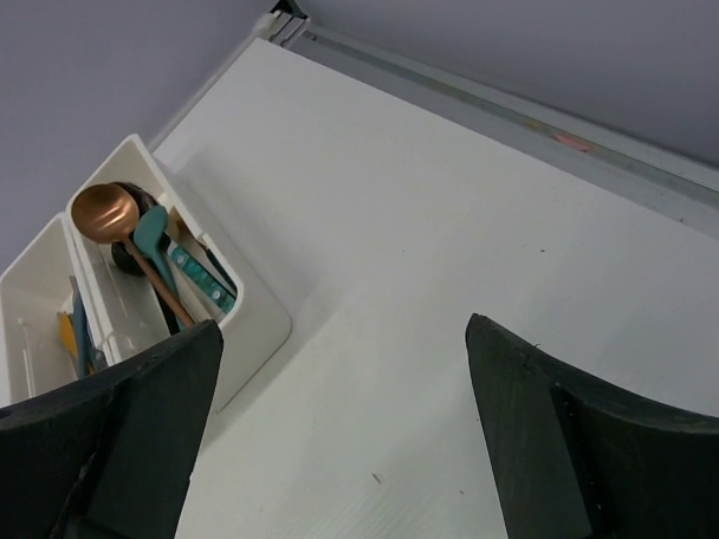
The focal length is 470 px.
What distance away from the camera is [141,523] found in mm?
97

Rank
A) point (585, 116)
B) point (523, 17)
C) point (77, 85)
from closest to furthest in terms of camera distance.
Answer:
point (523, 17), point (585, 116), point (77, 85)

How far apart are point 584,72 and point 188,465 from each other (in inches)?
11.32

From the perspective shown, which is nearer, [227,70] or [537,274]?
[537,274]

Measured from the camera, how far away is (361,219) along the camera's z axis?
0.323 m

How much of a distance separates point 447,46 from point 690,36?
0.608ft

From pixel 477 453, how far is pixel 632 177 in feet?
0.550

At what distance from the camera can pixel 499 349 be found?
0.391 feet

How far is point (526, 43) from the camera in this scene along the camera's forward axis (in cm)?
29.0

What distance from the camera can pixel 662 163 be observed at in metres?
0.247

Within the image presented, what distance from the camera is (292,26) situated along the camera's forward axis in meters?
0.523

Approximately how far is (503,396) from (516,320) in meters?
0.129

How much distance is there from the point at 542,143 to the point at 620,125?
0.161 ft

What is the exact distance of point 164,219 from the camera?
1.188 ft

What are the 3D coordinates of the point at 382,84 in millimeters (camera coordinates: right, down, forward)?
(19, -156, 393)

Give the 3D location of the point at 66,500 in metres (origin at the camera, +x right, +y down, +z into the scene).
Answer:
(-0.046, 0.036, 0.073)

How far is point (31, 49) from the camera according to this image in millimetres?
443

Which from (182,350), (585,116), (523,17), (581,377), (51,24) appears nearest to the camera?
(581,377)

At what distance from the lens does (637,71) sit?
24.4cm

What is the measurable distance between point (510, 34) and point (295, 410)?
270mm

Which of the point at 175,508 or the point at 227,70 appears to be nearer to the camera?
the point at 175,508

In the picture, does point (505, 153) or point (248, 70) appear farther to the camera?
point (248, 70)

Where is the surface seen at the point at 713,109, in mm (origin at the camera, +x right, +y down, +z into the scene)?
(175, -79, 228)
